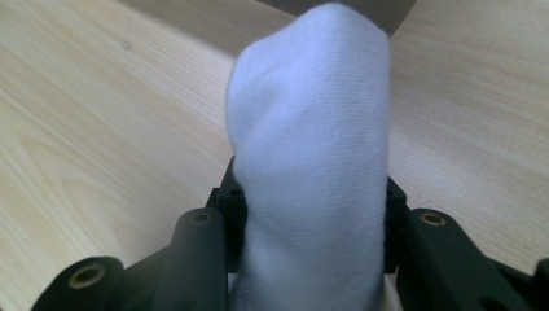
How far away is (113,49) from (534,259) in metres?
0.216

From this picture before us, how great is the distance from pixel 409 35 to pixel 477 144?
0.176ft

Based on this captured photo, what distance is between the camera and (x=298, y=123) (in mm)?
67

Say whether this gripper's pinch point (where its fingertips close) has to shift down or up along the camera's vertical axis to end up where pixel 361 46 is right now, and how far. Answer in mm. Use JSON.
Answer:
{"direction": "up", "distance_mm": 33}

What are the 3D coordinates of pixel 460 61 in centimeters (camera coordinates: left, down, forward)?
(-7.7, -3.9, 11.5)

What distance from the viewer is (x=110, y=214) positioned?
0.142 m

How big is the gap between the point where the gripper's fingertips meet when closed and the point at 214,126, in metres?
0.049

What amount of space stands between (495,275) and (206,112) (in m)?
0.122

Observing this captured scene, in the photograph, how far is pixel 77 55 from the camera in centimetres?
16.7

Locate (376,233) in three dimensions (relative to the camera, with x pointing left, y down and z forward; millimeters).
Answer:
(-26, 20, 71)

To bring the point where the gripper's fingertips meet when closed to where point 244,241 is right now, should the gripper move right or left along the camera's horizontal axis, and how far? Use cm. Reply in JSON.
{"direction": "left", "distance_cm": 1.7}

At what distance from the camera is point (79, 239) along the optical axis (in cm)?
14.4

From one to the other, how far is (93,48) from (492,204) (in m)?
0.213

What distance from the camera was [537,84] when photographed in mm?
107

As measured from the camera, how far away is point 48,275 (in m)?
0.144

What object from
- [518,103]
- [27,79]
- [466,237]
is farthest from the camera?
[27,79]

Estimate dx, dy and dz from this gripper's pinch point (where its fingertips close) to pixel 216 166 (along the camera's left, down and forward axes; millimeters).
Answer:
(36, -1, 20)

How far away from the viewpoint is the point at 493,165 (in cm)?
10.5

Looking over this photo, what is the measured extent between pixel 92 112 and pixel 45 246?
0.076 m

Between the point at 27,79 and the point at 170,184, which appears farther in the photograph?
the point at 27,79

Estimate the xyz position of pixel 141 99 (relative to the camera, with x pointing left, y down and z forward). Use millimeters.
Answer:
(70, -30, 150)

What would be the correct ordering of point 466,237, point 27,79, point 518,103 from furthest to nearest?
1. point 27,79
2. point 518,103
3. point 466,237

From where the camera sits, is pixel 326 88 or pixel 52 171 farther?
pixel 52 171

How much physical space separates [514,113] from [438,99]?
0.088 ft

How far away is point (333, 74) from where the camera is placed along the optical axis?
0.066m

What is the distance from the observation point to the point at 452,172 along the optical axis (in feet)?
0.354
